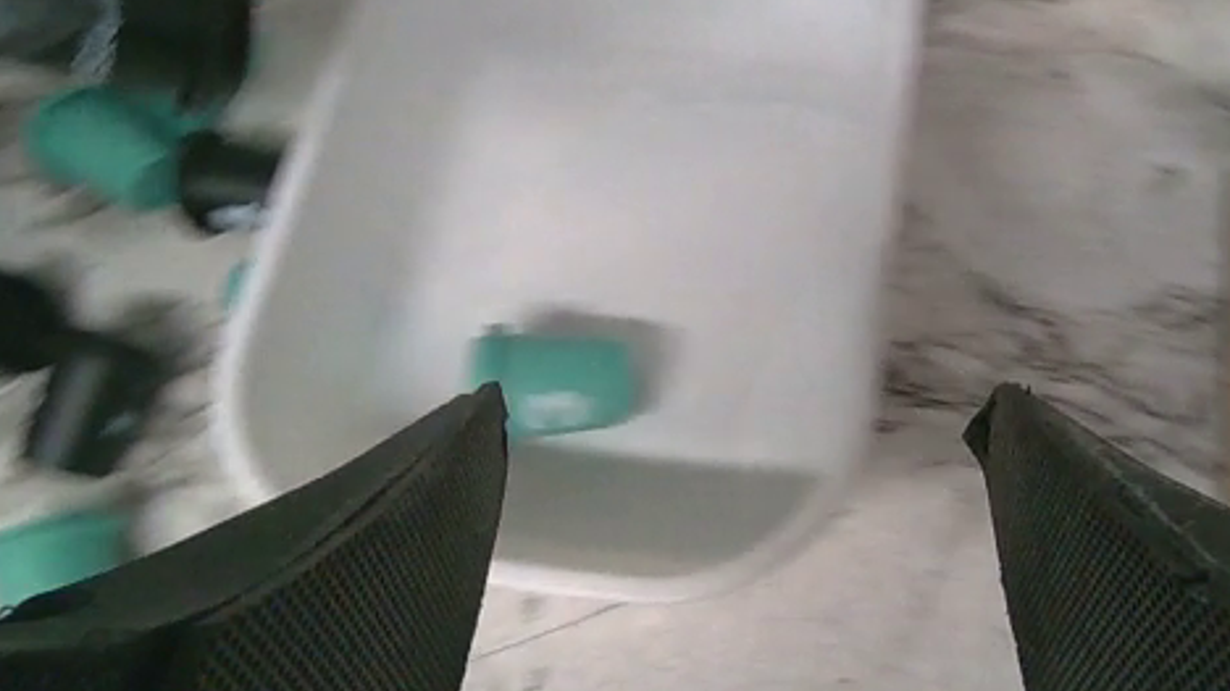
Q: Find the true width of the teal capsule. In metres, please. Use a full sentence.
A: The real width of the teal capsule is roughly 0.027 m.
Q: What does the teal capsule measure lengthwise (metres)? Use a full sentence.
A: Physically, the teal capsule is about 0.046 m in length.
